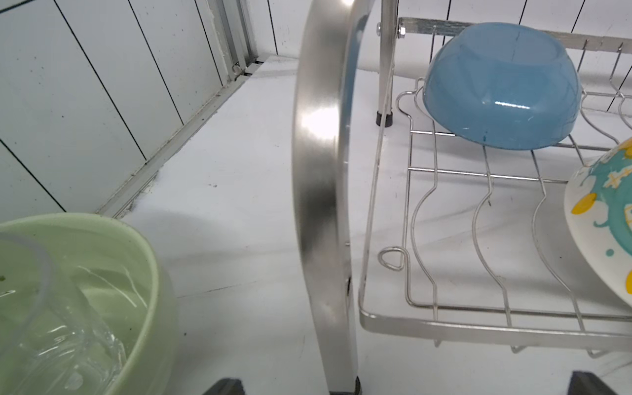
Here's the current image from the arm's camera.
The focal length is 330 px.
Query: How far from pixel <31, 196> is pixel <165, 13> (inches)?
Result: 7.5
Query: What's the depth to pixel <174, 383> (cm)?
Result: 17.9
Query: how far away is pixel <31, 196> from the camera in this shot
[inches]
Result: 11.7
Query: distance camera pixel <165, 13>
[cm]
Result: 36.8
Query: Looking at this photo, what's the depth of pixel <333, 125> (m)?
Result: 0.091
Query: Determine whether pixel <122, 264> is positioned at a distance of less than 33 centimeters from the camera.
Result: Yes.
